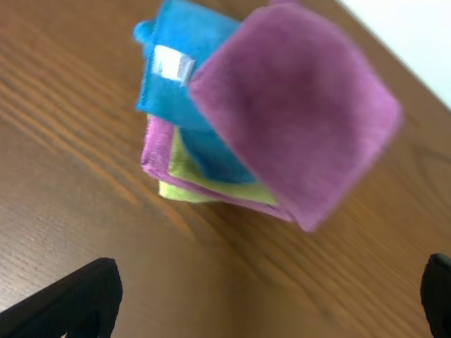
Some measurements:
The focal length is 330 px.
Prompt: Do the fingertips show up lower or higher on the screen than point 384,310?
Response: Higher

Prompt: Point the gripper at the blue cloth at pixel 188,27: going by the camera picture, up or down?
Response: Up

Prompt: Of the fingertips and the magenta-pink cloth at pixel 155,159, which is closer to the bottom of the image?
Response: The fingertips

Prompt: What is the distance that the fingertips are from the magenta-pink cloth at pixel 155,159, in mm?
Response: About 189 mm

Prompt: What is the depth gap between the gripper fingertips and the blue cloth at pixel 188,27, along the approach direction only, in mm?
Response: About 204 mm

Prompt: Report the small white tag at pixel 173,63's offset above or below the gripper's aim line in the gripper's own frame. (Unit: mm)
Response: Up 25 mm

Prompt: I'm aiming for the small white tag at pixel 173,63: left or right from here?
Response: Left

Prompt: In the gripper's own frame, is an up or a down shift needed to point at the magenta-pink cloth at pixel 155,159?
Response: Down

